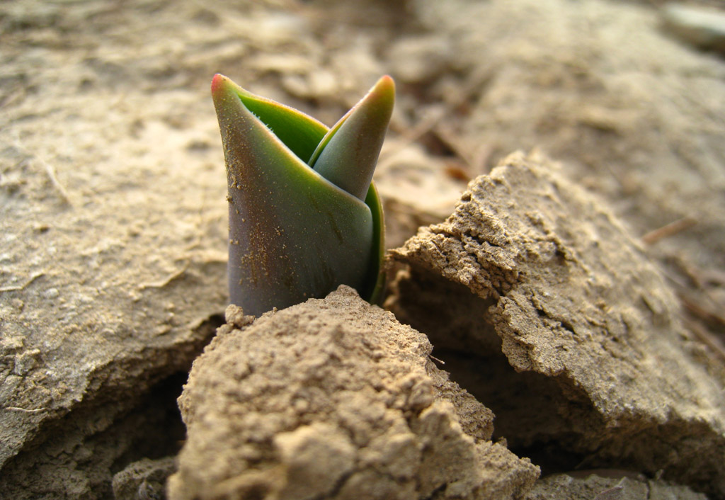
**Question:** Which object has the greater depth, the small stick seen at [668, 230] or the plant sprout seen at [301, 197]?
A: the plant sprout B: the small stick
**Answer:** B

**Question:** What depth would a depth sensor at the camera report for the pointed leaf seen at [356, 141]?
A: 9.2 cm B: 4.2 cm
**Answer:** A

**Question:** Between point [205, 316] and point [320, 396], which is further from where the shot was taken?
A: point [320, 396] B: point [205, 316]
**Answer:** B

**Question:** How far off is point [88, 337] from whoever took this picture?
A: 11.2 cm B: 19.8 cm
**Answer:** A

**Question:** What's the camera depth reading for point [293, 246]?
A: 9.8 cm B: 16.7 cm
**Answer:** A

**Question:** Between the pointed leaf seen at [356, 141] and the small stick seen at [668, 230], what's the distance?
A: 12.1 cm B: 38.8 cm C: 6.8 cm D: 21.7 cm
**Answer:** A

